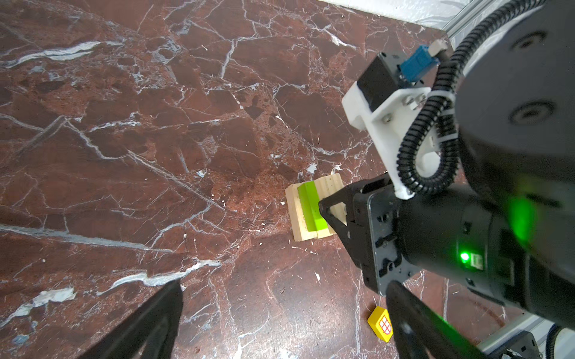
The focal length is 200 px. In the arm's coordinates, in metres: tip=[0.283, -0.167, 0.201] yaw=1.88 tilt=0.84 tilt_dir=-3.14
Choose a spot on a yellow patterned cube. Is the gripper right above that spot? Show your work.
Yellow patterned cube: at (380, 322)
Spot straight below the gripper: (237, 267)
Error right in the image ≈ 0.208 m
Error up in the image ≈ -0.075 m
Image right, in the arm's axes = (cos(yaw), sin(yaw)) = (cos(1.88), sin(1.88)) = (-0.304, 0.953)
Image up, in the arm's axes = (-sin(yaw), cos(yaw)) = (-0.953, -0.304)
Move = error right × image right + error up × image up = 0.208 × (-0.304, 0.953) + (-0.075) × (-0.953, -0.304) = (0.008, 0.221) m
Goal = tip + move = (0.283, -0.167) + (0.008, 0.221) = (0.291, 0.054) m
Distance to move = √(0.008² + 0.221²) = 0.221 m
Lined up (within 0.02 m)? 0.221 ≥ 0.02, so no
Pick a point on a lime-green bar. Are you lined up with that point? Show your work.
Lime-green bar: at (316, 223)
Spot straight below the gripper: (237, 267)
Error right in the image ≈ 0.090 m
Error up in the image ≈ 0.050 m
Image right, in the arm's axes = (cos(yaw), sin(yaw)) = (cos(1.88), sin(1.88)) = (-0.304, 0.953)
Image up, in the arm's axes = (-sin(yaw), cos(yaw)) = (-0.953, -0.304)
Move = error right × image right + error up × image up = 0.090 × (-0.304, 0.953) + 0.050 × (-0.953, -0.304) = (-0.075, 0.071) m
Goal = tip + move = (0.283, -0.167) + (-0.075, 0.071) = (0.208, -0.096) m
Distance to move = √((-0.075)² + 0.071²) = 0.103 m
Lined up (within 0.02 m)? 0.103 ≥ 0.02, so no
